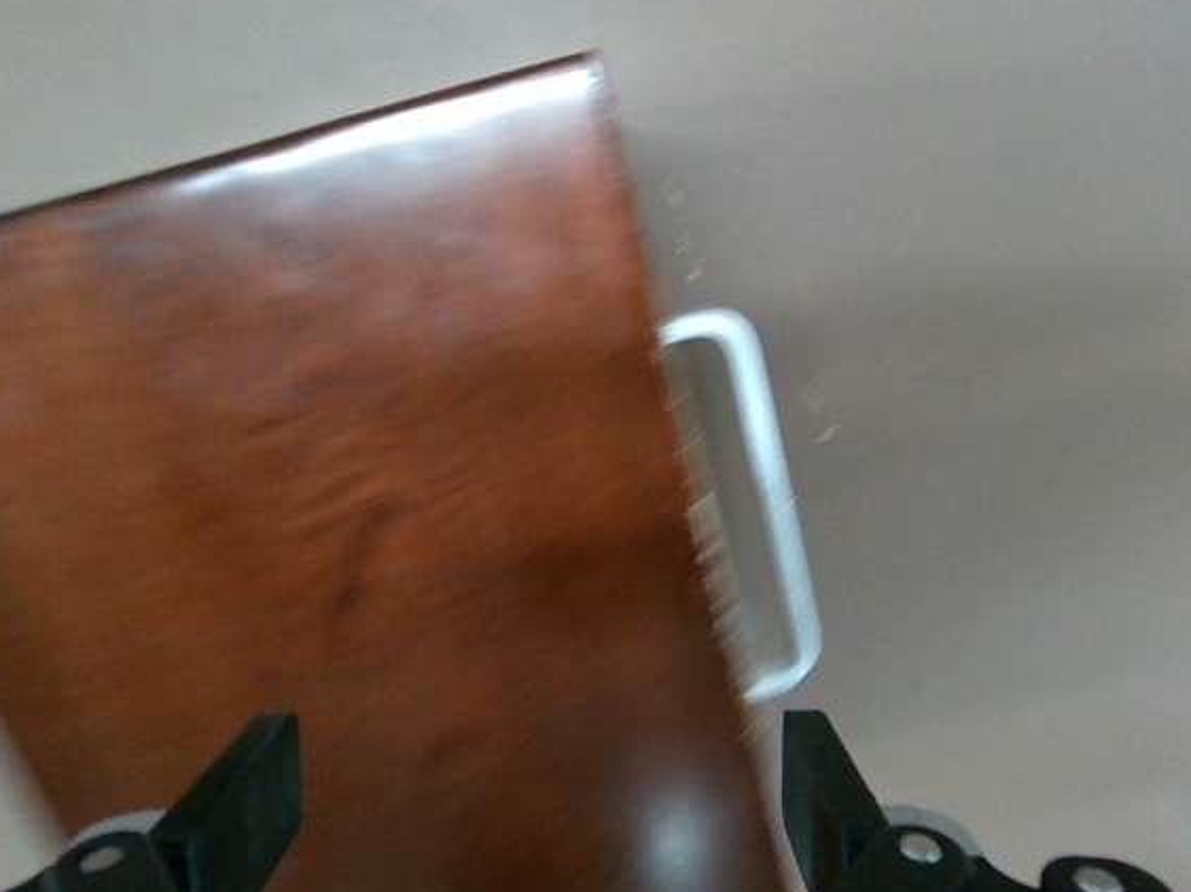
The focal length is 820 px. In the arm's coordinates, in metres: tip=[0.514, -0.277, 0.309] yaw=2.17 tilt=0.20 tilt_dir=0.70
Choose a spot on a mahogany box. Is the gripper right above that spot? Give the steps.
Mahogany box: pixel (335, 475)
Spot straight below the gripper: (553, 517)
Offset right in the image ≈ -0.069 m
Offset up in the image ≈ 0.017 m
Image right, in the arm's axes = (cos(yaw), sin(yaw)) = (cos(2.17), sin(2.17)) = (-0.564, 0.826)
Image up, in the arm's axes = (-sin(yaw), cos(yaw)) = (-0.826, -0.564)
Move = offset right × image right + offset up × image up = -0.069 × (-0.564, 0.826) + 0.017 × (-0.826, -0.564) = (0.025, -0.067) m
Goal = tip + move = (0.514, -0.277) + (0.025, -0.067) = (0.539, -0.344) m
Distance to move = √(0.025² + (-0.067)²) = 0.072 m
Lined up (within 0.02 m)? 0.072 ≥ 0.02, so no
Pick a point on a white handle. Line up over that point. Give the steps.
White handle: pixel (778, 484)
Spot straight below the gripper: (553, 517)
Offset right in the image ≈ 0.127 m
Offset up in the image ≈ -0.072 m (measured in the arm's xy plane; from this camera angle, the point appears above the landing spot)
Image right, in the arm's axes = (cos(yaw), sin(yaw)) = (cos(2.17), sin(2.17)) = (-0.564, 0.826)
Image up, in the arm's axes = (-sin(yaw), cos(yaw)) = (-0.826, -0.564)
Move = offset right × image right + offset up × image up = 0.127 × (-0.564, 0.826) + (-0.072) × (-0.826, -0.564) = (-0.012, 0.146) m
Goal = tip + move = (0.514, -0.277) + (-0.012, 0.146) = (0.502, -0.131) m
Distance to move = √((-0.012)² + 0.146²) = 0.146 m
Lined up already (within 0.02 m)? 0.146 ≥ 0.02, so no
